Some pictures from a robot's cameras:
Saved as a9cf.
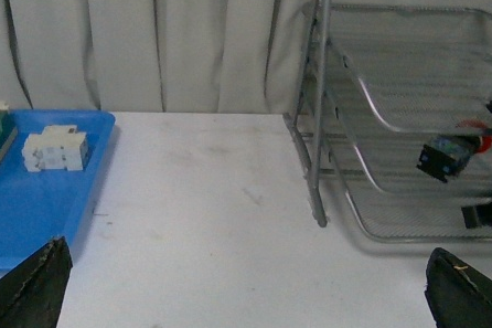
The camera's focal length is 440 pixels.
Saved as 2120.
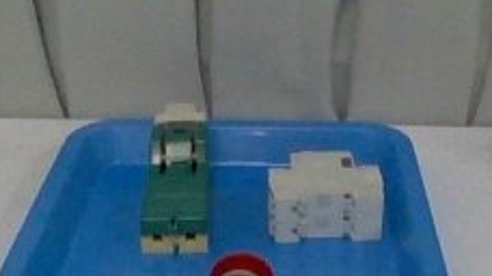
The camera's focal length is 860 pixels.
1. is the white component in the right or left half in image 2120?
right
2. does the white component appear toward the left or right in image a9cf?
left
